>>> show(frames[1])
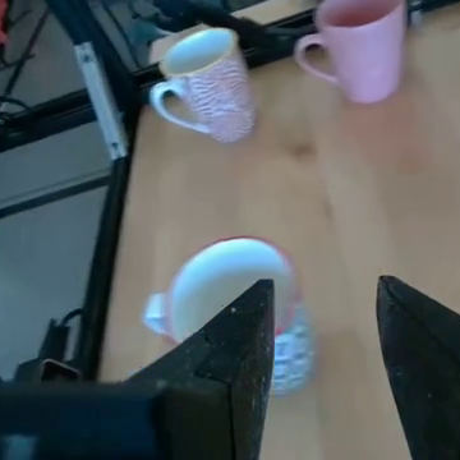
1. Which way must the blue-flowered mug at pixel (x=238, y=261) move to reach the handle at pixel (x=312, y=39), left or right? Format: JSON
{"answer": "right"}
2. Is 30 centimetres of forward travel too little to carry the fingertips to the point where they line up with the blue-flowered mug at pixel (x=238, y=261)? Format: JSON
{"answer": false}
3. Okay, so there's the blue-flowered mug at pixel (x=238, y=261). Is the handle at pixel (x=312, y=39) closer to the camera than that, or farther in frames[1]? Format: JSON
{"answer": "farther"}
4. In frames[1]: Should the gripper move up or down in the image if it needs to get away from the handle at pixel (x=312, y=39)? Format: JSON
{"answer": "down"}
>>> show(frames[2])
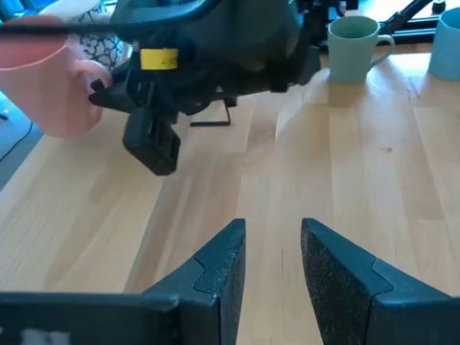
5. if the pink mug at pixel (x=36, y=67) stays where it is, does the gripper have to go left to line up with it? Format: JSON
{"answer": true}
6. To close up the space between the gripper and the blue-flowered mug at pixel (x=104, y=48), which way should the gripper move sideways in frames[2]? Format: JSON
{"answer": "left"}
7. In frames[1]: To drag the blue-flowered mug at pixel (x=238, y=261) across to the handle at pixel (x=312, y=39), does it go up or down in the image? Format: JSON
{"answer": "up"}
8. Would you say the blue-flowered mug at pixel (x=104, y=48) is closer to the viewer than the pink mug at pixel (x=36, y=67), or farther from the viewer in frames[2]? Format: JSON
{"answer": "farther"}
